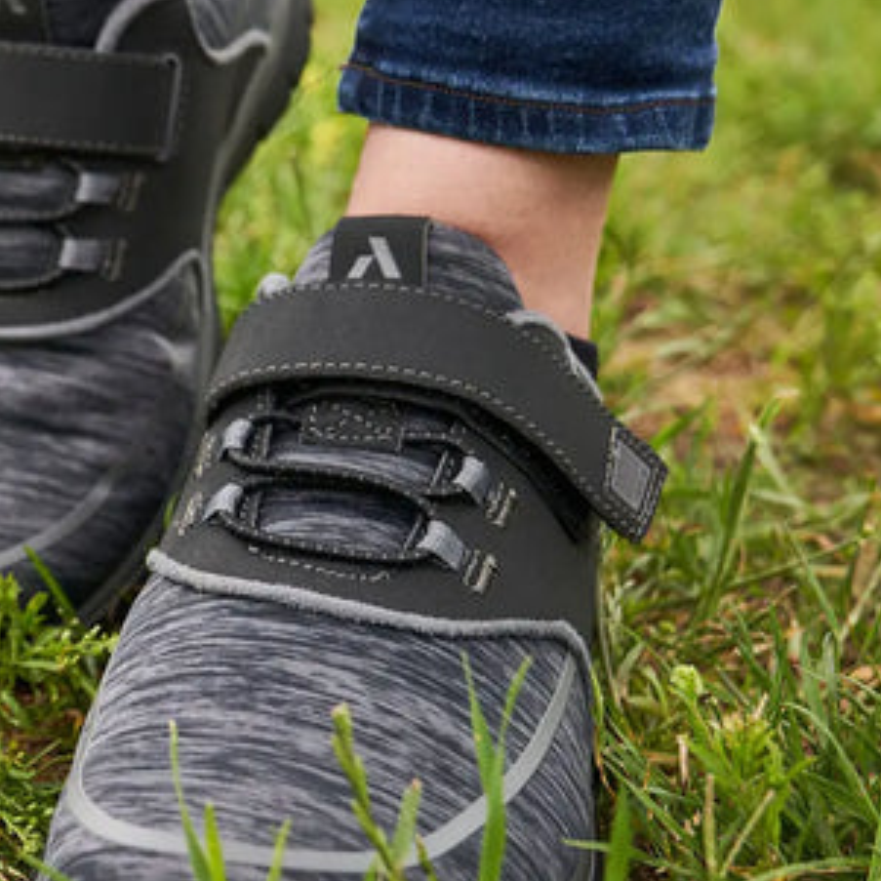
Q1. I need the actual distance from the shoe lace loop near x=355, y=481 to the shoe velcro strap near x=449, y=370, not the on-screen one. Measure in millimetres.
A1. 32

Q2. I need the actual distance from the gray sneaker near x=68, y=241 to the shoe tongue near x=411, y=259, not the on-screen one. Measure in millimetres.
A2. 129

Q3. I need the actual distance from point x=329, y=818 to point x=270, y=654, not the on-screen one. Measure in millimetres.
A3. 41

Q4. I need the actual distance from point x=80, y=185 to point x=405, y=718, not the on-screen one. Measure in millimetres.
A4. 204

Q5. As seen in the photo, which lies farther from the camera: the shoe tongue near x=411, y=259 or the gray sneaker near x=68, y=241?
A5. gray sneaker

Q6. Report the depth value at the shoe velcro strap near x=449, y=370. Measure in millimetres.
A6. 497

